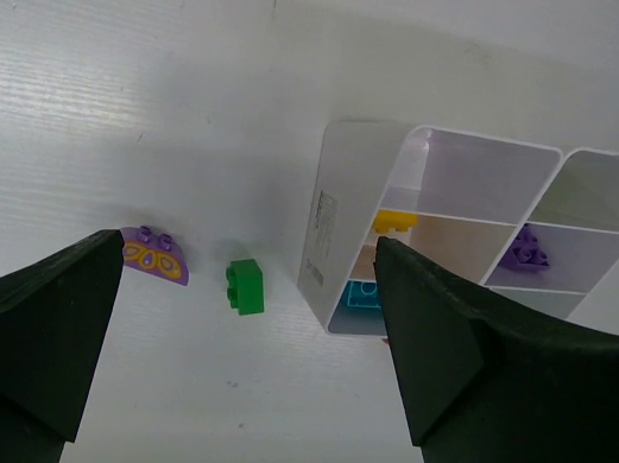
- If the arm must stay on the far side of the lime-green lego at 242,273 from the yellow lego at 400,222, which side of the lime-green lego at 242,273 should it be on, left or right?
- Left.
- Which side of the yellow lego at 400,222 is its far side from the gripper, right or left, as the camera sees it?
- Right.
